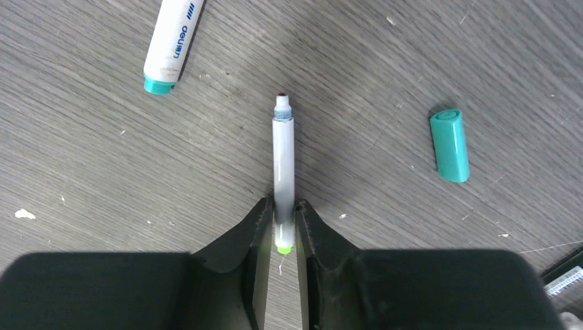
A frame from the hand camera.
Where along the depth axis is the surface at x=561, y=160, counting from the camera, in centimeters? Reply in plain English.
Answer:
The surface at x=561, y=160 lies at roughly 13.5 cm from the camera.
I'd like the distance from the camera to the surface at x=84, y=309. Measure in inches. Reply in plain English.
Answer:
From the lens, the surface at x=84, y=309 is about 1.2 in away.
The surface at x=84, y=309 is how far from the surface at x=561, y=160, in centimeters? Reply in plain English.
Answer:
The surface at x=84, y=309 lies at a distance from the surface at x=561, y=160 of about 18.1 cm.
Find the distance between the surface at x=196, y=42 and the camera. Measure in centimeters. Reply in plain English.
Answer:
The estimated depth of the surface at x=196, y=42 from the camera is 11.6 cm.
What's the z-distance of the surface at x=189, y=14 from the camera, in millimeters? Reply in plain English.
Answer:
The range from the camera to the surface at x=189, y=14 is 106 mm.
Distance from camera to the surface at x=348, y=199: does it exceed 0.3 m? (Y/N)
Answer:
N
